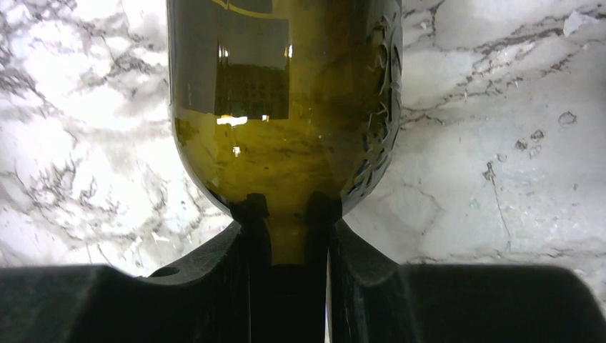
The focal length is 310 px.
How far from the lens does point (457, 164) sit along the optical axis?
14.9 cm

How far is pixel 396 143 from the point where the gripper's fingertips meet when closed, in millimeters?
63

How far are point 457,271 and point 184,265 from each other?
0.223 ft

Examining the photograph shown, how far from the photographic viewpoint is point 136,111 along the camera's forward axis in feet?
0.732

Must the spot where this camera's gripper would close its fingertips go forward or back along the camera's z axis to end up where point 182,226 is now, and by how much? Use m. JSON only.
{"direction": "forward", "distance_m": 0.080}

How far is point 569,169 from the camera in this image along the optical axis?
0.132 m

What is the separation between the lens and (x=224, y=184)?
8.7 cm

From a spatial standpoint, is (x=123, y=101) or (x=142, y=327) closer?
(x=142, y=327)

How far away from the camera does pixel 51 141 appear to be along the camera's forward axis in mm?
272

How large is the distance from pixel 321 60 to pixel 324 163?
2.6cm

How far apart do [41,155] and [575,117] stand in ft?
1.268

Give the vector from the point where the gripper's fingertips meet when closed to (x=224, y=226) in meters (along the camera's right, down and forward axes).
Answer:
(-0.050, 0.017, 0.065)

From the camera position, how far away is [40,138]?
27.7 cm

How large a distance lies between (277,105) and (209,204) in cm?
15.7

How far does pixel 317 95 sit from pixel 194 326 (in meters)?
0.057

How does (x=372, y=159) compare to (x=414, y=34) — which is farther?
(x=414, y=34)

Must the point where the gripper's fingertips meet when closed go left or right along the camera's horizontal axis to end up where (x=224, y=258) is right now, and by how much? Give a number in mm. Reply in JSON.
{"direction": "left", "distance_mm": 17}

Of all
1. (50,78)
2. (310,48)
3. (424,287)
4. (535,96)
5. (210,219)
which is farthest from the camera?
(50,78)

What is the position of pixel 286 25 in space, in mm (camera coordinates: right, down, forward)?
(-4, -33, 69)

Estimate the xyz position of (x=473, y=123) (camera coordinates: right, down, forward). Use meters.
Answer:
(0.078, -0.023, 0.142)

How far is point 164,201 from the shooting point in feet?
0.760

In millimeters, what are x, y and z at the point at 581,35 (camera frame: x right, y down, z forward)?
(109, -55, 121)

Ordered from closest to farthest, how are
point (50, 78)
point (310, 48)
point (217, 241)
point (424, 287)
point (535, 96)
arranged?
point (424, 287) < point (310, 48) < point (217, 241) < point (535, 96) < point (50, 78)

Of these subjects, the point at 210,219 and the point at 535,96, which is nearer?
the point at 535,96

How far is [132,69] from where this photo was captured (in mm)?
216

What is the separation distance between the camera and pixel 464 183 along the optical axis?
5.86 inches
